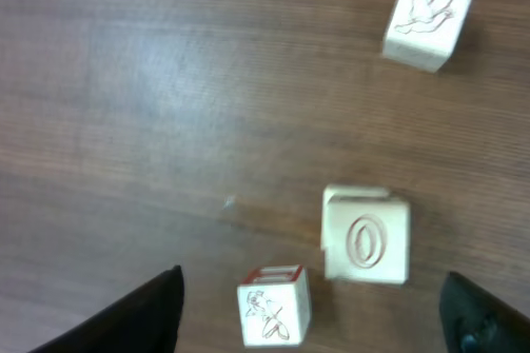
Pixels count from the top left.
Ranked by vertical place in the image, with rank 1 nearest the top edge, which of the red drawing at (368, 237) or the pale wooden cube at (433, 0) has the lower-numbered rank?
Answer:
the pale wooden cube
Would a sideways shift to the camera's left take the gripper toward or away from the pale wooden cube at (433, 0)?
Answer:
away from
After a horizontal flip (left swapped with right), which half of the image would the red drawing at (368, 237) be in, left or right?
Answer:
left
